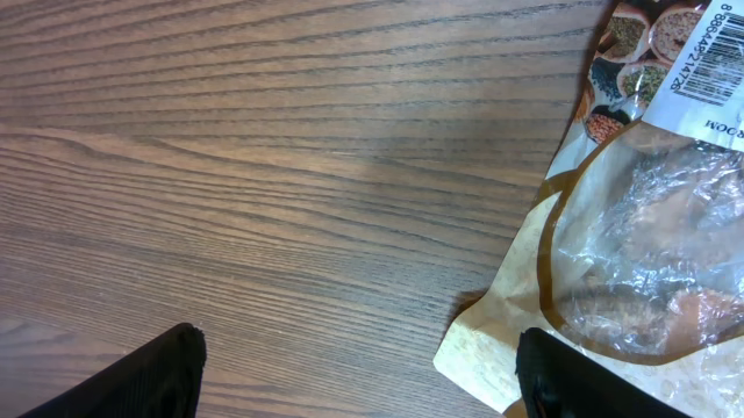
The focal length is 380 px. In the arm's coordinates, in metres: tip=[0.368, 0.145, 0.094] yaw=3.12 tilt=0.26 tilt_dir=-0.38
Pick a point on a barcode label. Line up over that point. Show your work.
Barcode label: at (712, 83)
Where the gripper would land: (418, 212)
Error right in the image: about 0.092 m
Error up in the image: about 0.063 m
Image right, in the arm's axes = (cos(yaw), sin(yaw)) = (cos(3.12), sin(3.12)) = (-1.000, 0.022)
Image up, in the arm's axes = (-sin(yaw), cos(yaw)) = (-0.022, -1.000)
Move = error right * image right + error up * image up = 0.092 * (-1.000, 0.022) + 0.063 * (-0.022, -1.000) = (-0.093, -0.061) m
Target = tip + move = (0.368, 0.145) + (-0.093, -0.061) = (0.275, 0.084) m
Distance to move = sqrt((-0.093)^2 + (-0.061)^2) = 0.111 m
Lined up to begin with (within 0.02 m)? 0.111 >= 0.02, so no
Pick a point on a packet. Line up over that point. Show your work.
Packet: at (621, 274)
Where the gripper would land: (418, 212)
Error right in the image: about 0.086 m
Error up in the image: about -0.011 m
Image right, in the arm's axes = (cos(yaw), sin(yaw)) = (cos(3.12), sin(3.12)) = (-1.000, 0.022)
Image up, in the arm's axes = (-sin(yaw), cos(yaw)) = (-0.022, -1.000)
Move = error right * image right + error up * image up = 0.086 * (-1.000, 0.022) + (-0.011) * (-0.022, -1.000) = (-0.086, 0.013) m
Target = tip + move = (0.368, 0.145) + (-0.086, 0.013) = (0.282, 0.158) m
Distance to move = sqrt((-0.086)^2 + 0.013^2) = 0.087 m
Lined up to begin with (within 0.02 m)? 0.087 >= 0.02, so no
